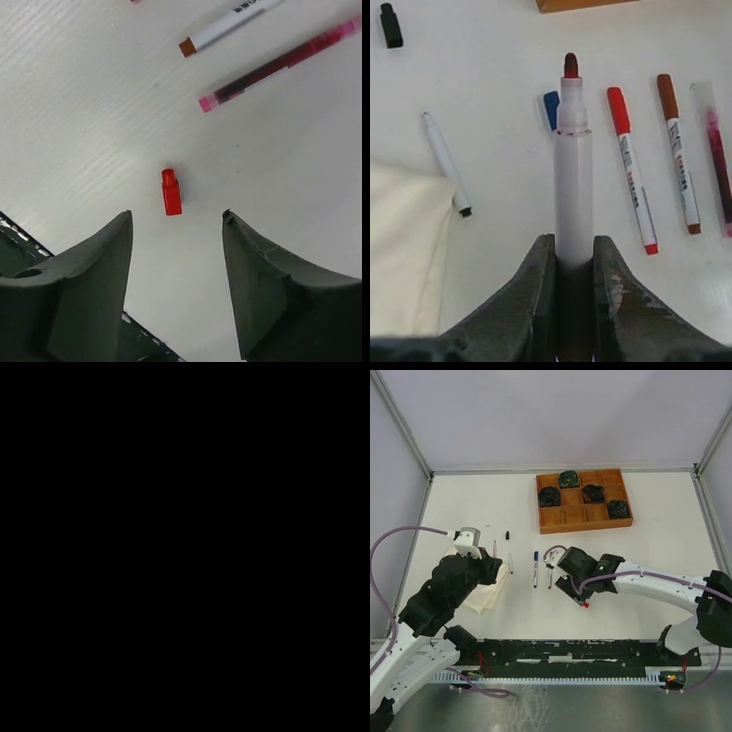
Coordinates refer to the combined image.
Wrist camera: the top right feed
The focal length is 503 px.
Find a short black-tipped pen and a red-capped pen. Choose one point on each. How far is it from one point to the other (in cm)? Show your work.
Short black-tipped pen: at (445, 163), depth ≈ 36.1 cm
Red-capped pen: at (629, 169), depth ≈ 40.1 cm
Difference across the image ≈ 13.7 cm
Depth difference = 40.1 − 36.1 = 4.0 cm
Straight-line distance = √(difference across the image² + depth difference²) = √(13.7² + 4.0²) = 14.3 cm
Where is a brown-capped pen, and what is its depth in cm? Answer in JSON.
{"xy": [676, 150], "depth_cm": 42.0}
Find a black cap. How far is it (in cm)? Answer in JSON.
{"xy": [391, 24], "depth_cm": 37.5}
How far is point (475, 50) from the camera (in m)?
0.400
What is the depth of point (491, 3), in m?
0.417
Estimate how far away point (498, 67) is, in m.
0.402
